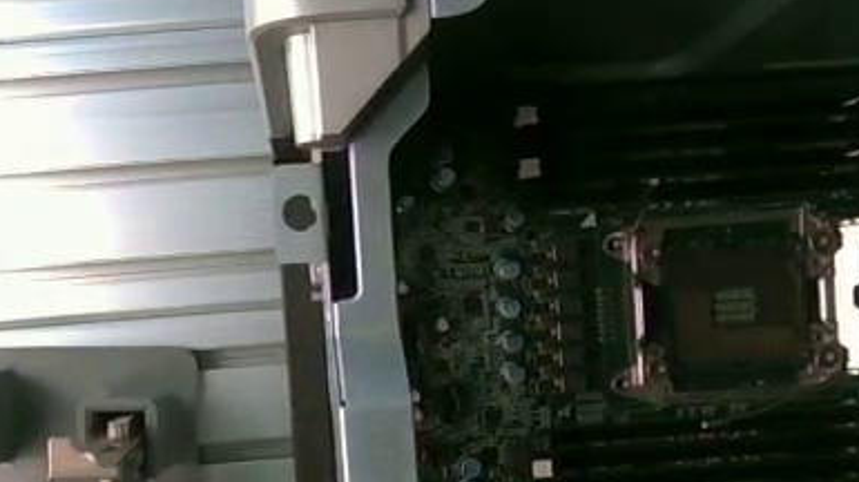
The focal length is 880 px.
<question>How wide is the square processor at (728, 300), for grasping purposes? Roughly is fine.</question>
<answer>3 inches</answer>
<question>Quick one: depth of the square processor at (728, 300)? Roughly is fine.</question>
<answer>14 inches</answer>
